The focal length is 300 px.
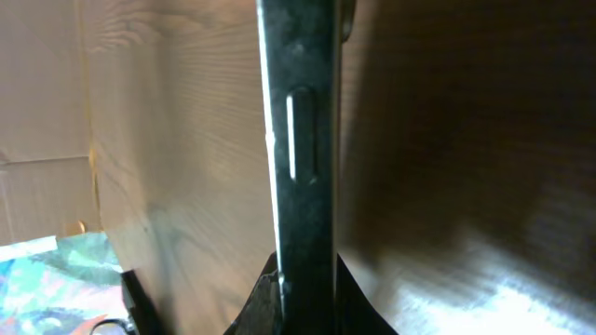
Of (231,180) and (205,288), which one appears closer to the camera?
(231,180)

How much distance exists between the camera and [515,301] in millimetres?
86

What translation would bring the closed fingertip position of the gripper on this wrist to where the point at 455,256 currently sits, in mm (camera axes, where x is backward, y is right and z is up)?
(-2, 52, 6)

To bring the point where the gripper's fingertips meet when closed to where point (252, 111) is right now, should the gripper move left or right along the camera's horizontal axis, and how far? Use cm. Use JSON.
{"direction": "left", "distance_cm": 2.5}

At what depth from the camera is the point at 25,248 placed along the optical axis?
741 mm

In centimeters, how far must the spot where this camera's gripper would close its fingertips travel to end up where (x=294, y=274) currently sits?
3.5

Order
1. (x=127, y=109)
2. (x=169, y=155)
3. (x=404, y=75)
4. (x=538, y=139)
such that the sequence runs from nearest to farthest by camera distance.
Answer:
1. (x=538, y=139)
2. (x=404, y=75)
3. (x=169, y=155)
4. (x=127, y=109)

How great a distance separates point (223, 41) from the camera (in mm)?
197

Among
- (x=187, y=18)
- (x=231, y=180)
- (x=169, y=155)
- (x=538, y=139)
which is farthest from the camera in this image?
(x=169, y=155)

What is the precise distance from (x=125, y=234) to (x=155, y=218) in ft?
0.78

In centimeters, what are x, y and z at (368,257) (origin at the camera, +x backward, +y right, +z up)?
(-12.5, 3.0, -3.8)

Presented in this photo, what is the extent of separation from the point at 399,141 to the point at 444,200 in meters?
0.03

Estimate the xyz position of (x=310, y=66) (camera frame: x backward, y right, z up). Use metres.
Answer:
(-0.049, 0.002, 0.016)

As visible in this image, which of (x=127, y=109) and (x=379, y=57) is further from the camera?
(x=127, y=109)

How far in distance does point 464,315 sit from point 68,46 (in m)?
0.90

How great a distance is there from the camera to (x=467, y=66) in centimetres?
8.8

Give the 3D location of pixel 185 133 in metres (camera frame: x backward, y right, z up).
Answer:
(-0.267, -0.097, 0.029)

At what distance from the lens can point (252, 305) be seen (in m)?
0.06

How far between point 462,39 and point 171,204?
30.6cm

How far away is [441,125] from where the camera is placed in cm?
9.6

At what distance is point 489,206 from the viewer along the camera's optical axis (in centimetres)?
8.8

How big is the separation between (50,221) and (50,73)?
1.212 feet

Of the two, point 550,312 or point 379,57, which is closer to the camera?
point 550,312

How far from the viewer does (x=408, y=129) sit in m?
0.10

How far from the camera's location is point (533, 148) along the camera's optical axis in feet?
0.26

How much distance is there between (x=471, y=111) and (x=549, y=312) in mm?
58

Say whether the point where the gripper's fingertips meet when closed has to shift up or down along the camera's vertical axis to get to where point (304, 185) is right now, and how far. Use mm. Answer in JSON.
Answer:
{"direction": "up", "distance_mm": 31}
